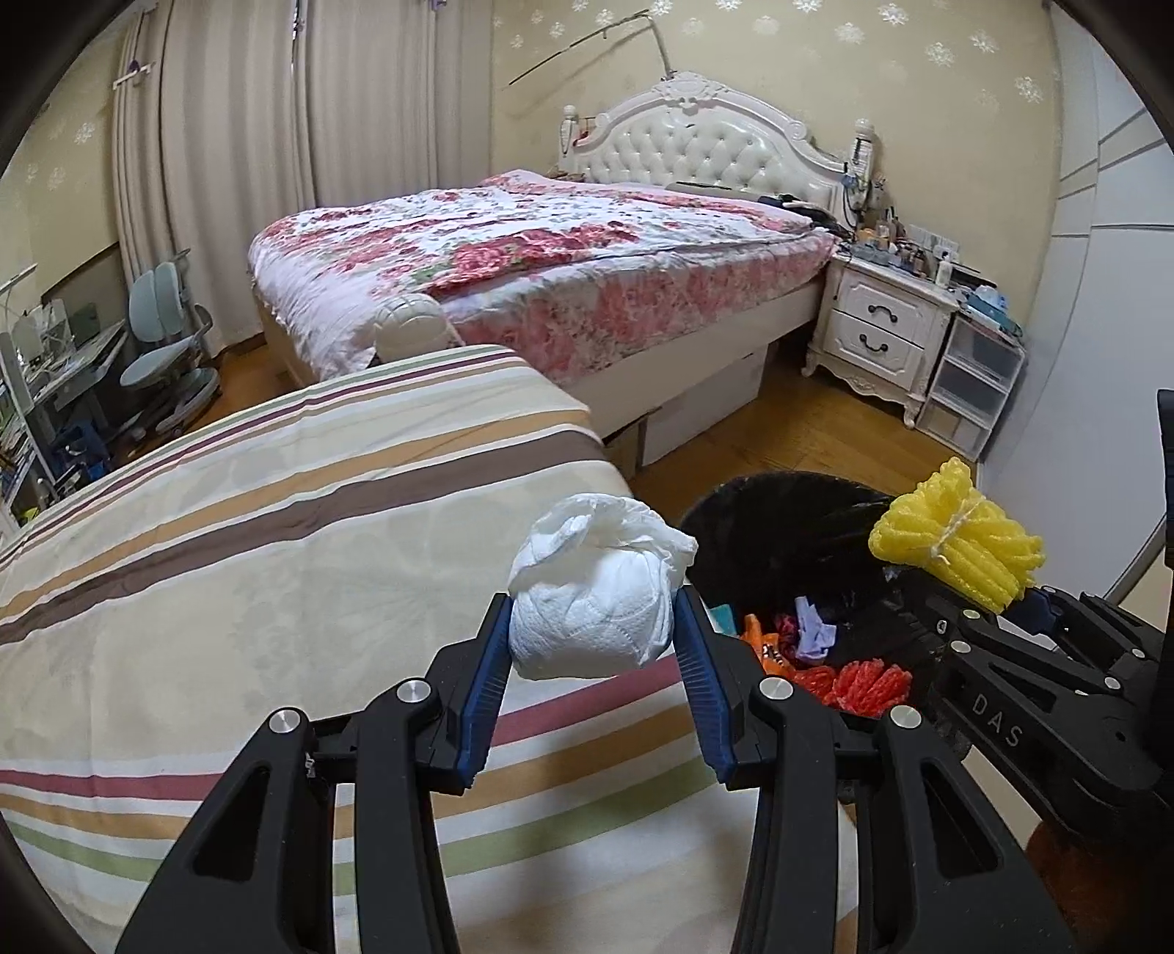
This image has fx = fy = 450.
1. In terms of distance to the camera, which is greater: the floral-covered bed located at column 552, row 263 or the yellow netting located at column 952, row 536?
The floral-covered bed
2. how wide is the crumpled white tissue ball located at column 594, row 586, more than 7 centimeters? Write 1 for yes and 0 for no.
0
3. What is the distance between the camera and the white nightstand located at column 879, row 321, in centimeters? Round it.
Approximately 135 centimeters
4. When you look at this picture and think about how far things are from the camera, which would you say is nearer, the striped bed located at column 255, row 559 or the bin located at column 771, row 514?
The striped bed
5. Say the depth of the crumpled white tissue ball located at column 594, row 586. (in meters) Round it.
Approximately 0.11 meters
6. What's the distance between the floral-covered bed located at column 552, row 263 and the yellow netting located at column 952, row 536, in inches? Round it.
Approximately 27 inches
